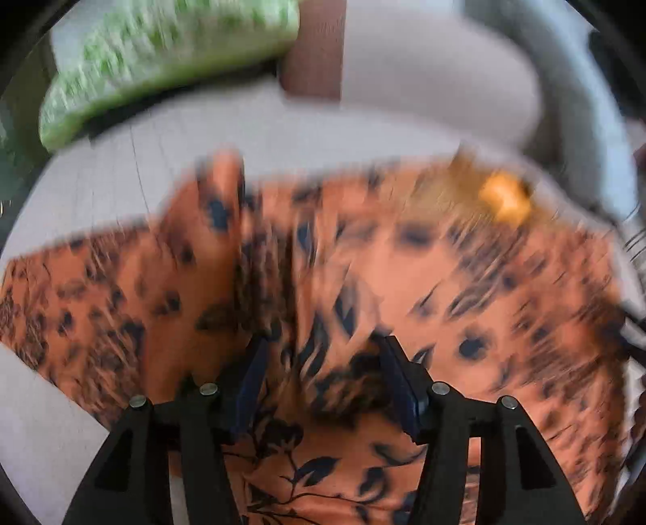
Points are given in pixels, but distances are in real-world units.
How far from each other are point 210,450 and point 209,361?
0.169ft

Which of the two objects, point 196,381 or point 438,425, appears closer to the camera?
point 438,425

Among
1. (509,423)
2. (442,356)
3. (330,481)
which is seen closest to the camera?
(509,423)

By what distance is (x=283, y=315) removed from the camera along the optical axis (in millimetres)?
107

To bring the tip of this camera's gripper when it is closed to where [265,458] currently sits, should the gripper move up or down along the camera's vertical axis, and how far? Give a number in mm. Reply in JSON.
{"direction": "down", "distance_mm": 41}

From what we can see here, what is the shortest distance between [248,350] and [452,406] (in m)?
0.08

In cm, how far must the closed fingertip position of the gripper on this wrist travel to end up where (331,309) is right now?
3.1

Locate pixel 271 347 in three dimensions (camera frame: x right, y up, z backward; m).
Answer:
(-0.022, -0.030, -0.102)

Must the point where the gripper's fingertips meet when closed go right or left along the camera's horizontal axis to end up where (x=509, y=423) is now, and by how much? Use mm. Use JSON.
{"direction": "right", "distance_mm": 57}

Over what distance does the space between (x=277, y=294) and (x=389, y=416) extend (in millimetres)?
74

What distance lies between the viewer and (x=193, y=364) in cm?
9.0

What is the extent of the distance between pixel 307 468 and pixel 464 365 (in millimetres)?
89

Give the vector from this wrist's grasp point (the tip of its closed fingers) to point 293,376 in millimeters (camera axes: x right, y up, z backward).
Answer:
(-12, -7, 33)

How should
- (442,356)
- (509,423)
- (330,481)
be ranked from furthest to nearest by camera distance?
(442,356), (330,481), (509,423)

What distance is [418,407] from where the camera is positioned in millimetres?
68

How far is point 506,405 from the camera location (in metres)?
0.06

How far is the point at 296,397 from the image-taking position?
0.10m

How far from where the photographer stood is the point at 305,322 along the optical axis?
0.342 ft

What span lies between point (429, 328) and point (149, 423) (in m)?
0.12

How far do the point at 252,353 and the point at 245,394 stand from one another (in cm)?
2.0

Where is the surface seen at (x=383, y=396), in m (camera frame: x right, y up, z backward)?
(0.027, -0.053, -0.097)

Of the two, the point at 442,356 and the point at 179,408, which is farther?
the point at 442,356

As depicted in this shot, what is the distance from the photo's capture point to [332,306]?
10.8cm

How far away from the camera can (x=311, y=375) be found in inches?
3.84

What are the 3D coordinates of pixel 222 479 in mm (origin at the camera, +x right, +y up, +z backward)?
(-23, -46, -39)

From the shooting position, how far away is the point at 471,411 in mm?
62
